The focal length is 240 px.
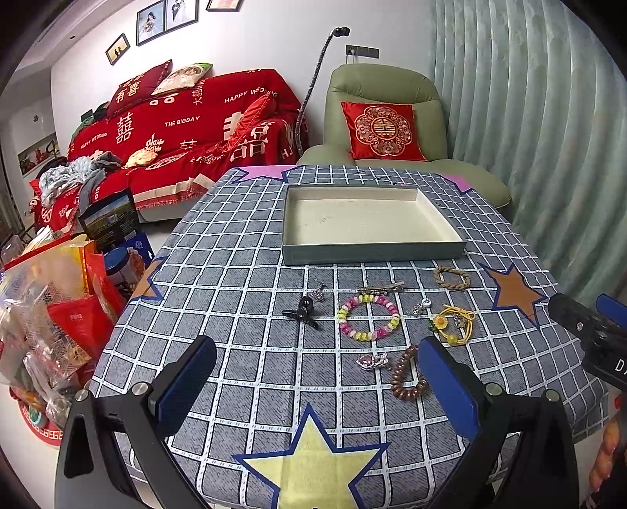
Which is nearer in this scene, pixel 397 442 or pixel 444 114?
pixel 397 442

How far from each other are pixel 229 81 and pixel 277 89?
14.42 inches

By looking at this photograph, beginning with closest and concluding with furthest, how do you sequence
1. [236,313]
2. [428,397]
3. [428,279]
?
[428,397] → [236,313] → [428,279]

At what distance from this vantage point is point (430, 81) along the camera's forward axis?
3.601ft

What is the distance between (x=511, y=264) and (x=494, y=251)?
0.146 feet

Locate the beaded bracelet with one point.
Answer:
(368,317)

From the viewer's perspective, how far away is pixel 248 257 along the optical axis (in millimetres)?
354

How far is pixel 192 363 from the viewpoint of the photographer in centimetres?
8.2

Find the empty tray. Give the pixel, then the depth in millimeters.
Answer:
[372,250], 330 millimeters

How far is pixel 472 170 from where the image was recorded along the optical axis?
3.064 ft

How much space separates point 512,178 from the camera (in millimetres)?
797

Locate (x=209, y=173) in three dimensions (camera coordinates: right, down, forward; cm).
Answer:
(-52.9, -46.8, 105.0)

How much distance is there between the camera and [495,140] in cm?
87.6

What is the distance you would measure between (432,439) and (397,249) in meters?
0.251

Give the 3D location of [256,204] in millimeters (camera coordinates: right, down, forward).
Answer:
(-125, -134, 486)

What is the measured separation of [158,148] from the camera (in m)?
1.387

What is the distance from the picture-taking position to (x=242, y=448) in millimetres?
162

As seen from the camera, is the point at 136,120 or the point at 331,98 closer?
the point at 331,98

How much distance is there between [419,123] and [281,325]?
1413 mm

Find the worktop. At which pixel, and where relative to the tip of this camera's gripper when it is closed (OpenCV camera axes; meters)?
[243, 371], offset (-0.073, 0.070, 0.091)
